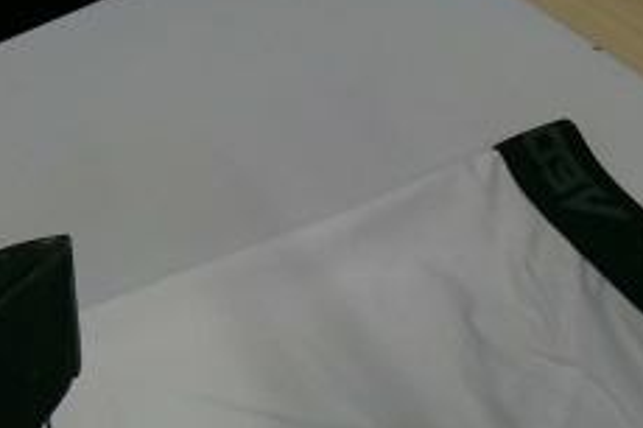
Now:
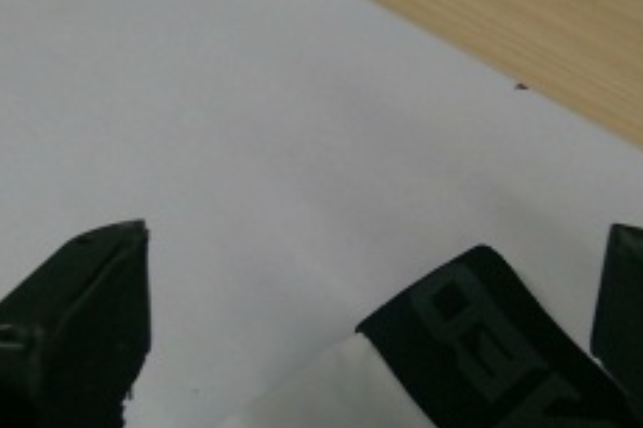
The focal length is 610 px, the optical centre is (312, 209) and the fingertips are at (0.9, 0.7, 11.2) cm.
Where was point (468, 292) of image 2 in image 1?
[555, 138]
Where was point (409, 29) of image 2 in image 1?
[529, 5]
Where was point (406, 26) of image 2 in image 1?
[527, 3]
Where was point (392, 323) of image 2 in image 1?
[512, 148]
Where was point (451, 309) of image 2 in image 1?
[544, 146]
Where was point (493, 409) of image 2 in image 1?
[561, 197]
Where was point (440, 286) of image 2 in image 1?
[540, 133]
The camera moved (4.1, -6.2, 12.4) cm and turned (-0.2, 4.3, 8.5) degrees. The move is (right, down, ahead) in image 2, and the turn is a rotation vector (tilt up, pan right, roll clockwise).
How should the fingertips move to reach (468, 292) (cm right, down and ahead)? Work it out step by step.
Match in image 1: (555, 138)
Lens distortion: small
Corrected for the turn = (555, 138) rotated by (0.2, -4.3, -8.5) degrees = (491, 107)
Disparity in y = 107 - 292 = -185 px
Pixels from centre = 107 - 209 = -102 px
Depth = (focal length * move down - pixels from centre * move ahead) / disparity = (610 * (-6.2) - (-102) * 12.4) / (-185) = (-3782 - (-1264.8)) / (-185) = -2517.2 / (-185) = 13.6 cm
Right of the camera = (x - centre x) * depth / focal length = (468 - 312) * 13.6 / 610 = 3.5 cm
Down from the camera = (y - centre y) * depth / focal length = (292 - 209) * 13.6 / 610 = 1.9 cm
Offset = (right, down, depth) - fingertips = (3.5, 1.9, 13.6) - (0.9, 0.7, 11.2) = (2.6, 1.2, 2.4) cm
Is that point where the fingertips would close? no
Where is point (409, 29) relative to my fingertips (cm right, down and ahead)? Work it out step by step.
Match in image 1: (529, 5)
Lens distortion: small
Corrected for the turn = (529, 5) rotated by (0.2, -4.3, -8.5) degrees = (447, -19)
Disparity in y = -19 - 29 = -48 px
Pixels from centre = -19 - 209 = -228 px
Depth = (focal length * move down - pixels from centre * move ahead) / disparity = (610 * (-6.2) - (-228) * 12.4) / (-48) = (-3782 - (-2827.2)) / (-48) = -954.8 / (-48) = 19.9 cm
Right of the camera = (x - centre x) * depth / focal length = (409 - 312) * 19.9 / 610 = 3.2 cm
Down from the camera = (y - centre y) * depth / focal length = (29 - 209) * 19.9 / 610 = -5.9 cm
Offset = (right, down, depth) - fingertips = (3.2, -5.9, 19.9) - (0.9, 0.7, 11.2) = (2.3, -6.6, 8.7) cm
Is that point where the fingertips would close? no
